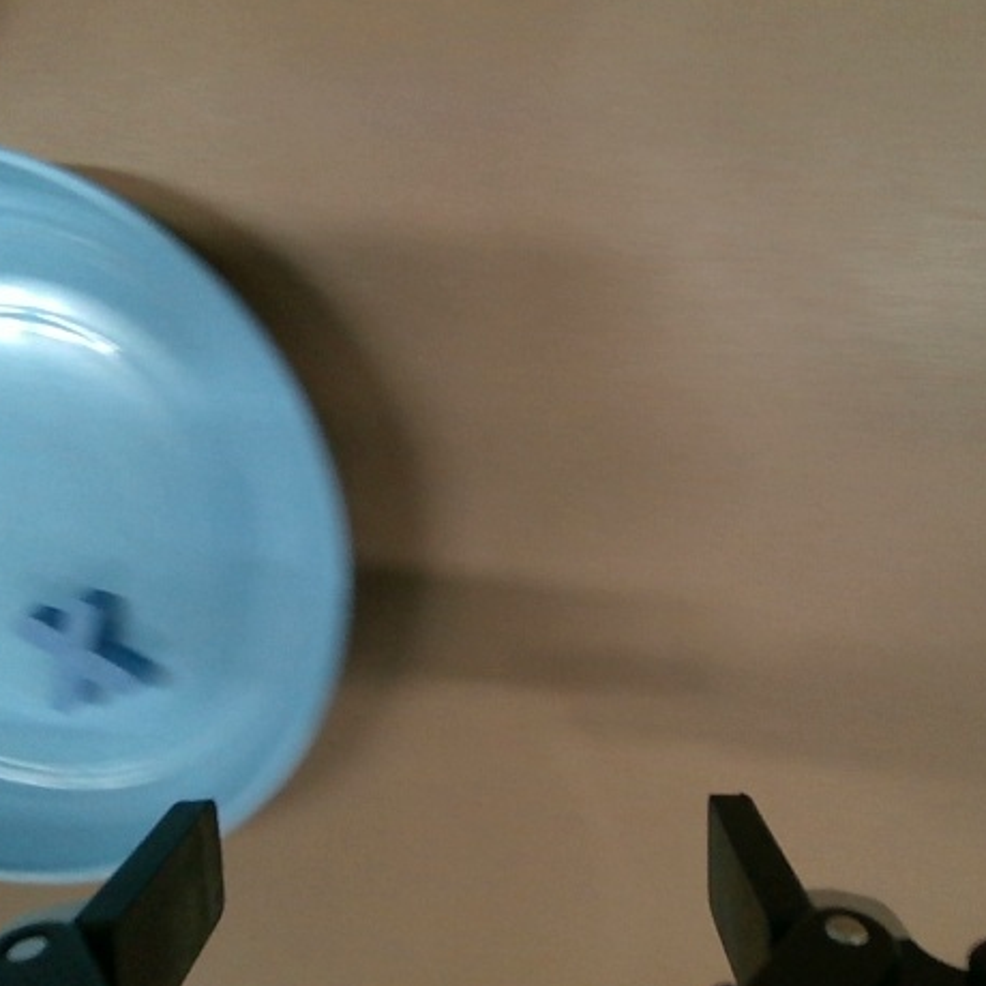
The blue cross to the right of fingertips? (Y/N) N
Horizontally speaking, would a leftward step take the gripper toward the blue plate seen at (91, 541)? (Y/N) Y
